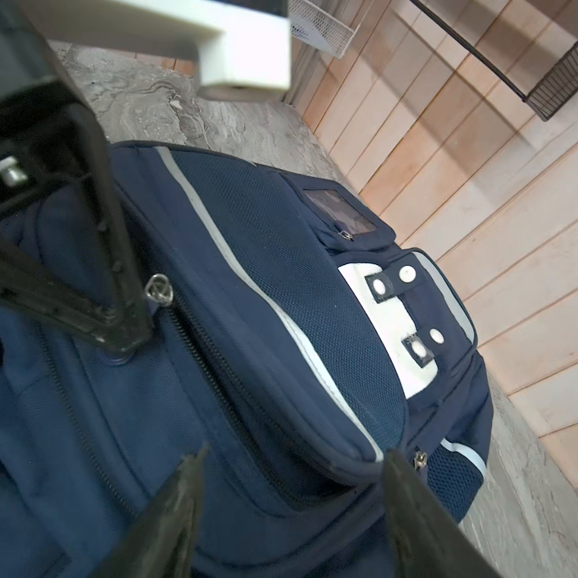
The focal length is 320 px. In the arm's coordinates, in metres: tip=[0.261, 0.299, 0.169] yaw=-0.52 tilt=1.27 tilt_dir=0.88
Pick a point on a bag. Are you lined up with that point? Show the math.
Bag: at (310, 362)
Spot straight below the gripper: (225, 504)
Error right in the picture ≈ 0.031 m
Error up in the picture ≈ 0.057 m
Picture right, in the arm's axes = (cos(yaw), sin(yaw)) = (cos(-0.52), sin(-0.52)) = (0.868, -0.497)
Picture up, in the arm's axes = (-sin(yaw), cos(yaw)) = (0.497, 0.868)
Move = error right * picture right + error up * picture up = 0.031 * (0.868, -0.497) + 0.057 * (0.497, 0.868) = (0.055, 0.034) m
New position = tip + move = (0.261, 0.299) + (0.055, 0.034) = (0.316, 0.333) m
Length of the move = sqrt(0.055^2 + 0.034^2) = 0.065 m
Lined up (within 0.02 m)? 0.065 >= 0.02, so no
